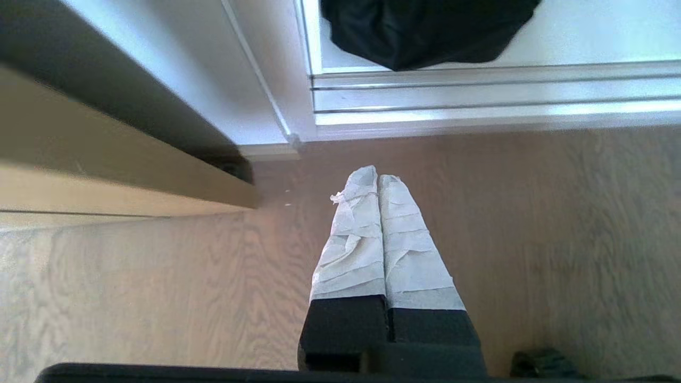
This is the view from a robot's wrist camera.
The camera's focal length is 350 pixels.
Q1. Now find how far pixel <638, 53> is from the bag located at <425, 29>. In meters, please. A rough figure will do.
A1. 0.43 m.

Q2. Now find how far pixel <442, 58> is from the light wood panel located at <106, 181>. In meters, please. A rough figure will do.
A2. 0.51 m.

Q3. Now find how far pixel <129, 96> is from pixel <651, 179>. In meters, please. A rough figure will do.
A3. 0.93 m.

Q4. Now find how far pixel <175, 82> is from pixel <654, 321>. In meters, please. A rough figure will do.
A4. 0.92 m.

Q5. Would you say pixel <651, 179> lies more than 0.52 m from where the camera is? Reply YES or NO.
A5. YES.

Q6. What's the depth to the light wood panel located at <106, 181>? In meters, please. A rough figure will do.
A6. 0.21 m.

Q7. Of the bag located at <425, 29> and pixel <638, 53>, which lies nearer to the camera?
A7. The bag located at <425, 29>.

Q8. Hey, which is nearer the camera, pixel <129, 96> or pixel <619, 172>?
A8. Pixel <129, 96>.

